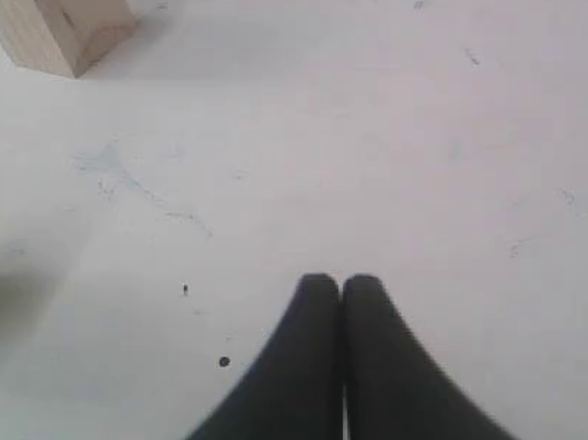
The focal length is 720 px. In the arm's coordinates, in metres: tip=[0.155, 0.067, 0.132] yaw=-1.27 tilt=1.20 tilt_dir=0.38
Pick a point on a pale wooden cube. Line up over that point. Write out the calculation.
Pale wooden cube: at (51, 6)
Spot straight below the gripper: below the picture
Gap right in the picture ≈ -0.186 m
Gap up in the picture ≈ 0.308 m
Picture right, in the arm's axes = (cos(yaw), sin(yaw)) = (cos(-1.27), sin(-1.27)) = (0.296, -0.955)
Picture up, in the arm's axes = (-sin(yaw), cos(yaw)) = (0.955, 0.296)
Move = gap right × picture right + gap up × picture up = -0.186 × (0.296, -0.955) + 0.308 × (0.955, 0.296) = (0.239, 0.269) m
Goal = tip + move = (0.155, 0.067) + (0.239, 0.269) = (0.394, 0.336) m
Length of the move = √(0.239² + 0.269²) = 0.360 m
Lined up before moving (within 0.02 m)? 0.360 ≥ 0.02, so no
